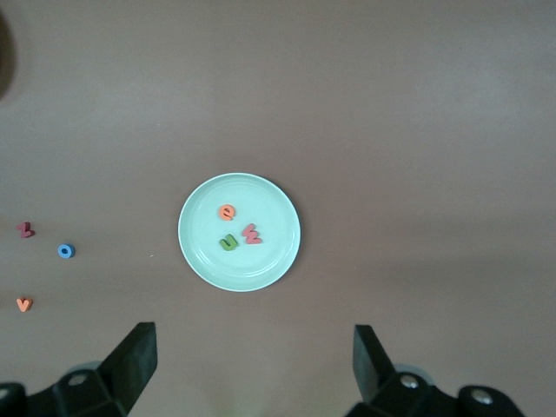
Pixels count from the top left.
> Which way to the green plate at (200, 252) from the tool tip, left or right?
left
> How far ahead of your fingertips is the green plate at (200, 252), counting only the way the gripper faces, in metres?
0.404
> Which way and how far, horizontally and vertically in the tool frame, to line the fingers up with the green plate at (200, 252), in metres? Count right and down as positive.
(-0.121, 0.059)
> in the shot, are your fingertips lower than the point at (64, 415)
no
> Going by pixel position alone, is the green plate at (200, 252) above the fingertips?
yes
